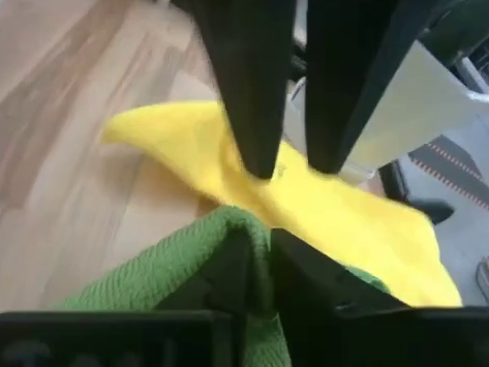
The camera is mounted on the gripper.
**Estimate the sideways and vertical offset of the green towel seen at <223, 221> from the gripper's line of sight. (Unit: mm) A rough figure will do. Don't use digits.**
left by eleven millimetres and up by ten millimetres

